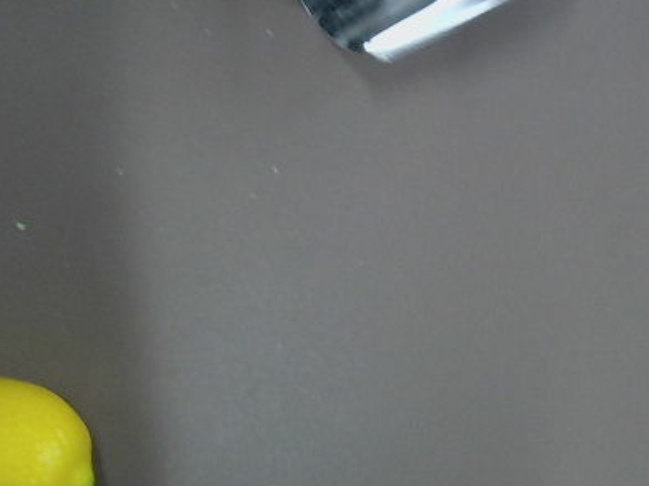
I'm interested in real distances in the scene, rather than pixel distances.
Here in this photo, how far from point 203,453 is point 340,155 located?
16.2cm

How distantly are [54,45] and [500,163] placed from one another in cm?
21.2

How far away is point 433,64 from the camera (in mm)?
355

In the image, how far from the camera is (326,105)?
1.168 feet

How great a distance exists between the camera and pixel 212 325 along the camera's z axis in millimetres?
375

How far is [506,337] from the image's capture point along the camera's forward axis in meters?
0.385

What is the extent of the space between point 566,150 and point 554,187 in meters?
0.019

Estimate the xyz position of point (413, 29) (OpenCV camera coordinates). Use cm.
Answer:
(3.9, -9.4, 33.2)

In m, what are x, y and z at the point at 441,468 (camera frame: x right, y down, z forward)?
(0.060, 0.116, 0.398)

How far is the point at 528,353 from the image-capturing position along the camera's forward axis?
38.7 centimetres

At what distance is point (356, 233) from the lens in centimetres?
36.9

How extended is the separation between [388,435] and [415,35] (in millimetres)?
197

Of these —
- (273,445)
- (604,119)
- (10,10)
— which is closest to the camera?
(10,10)

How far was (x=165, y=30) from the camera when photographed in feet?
1.133

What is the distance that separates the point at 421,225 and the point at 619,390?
0.451 ft

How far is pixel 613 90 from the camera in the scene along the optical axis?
1.187 feet

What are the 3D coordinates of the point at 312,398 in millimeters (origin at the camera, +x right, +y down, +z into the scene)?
(-6, 77, 386)

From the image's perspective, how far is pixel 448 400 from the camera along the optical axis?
39.0cm

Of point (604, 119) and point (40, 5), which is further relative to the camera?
point (604, 119)

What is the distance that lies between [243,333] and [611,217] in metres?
0.190

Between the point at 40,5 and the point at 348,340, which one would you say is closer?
the point at 40,5

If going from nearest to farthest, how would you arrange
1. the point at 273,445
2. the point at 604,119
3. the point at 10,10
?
the point at 10,10, the point at 604,119, the point at 273,445
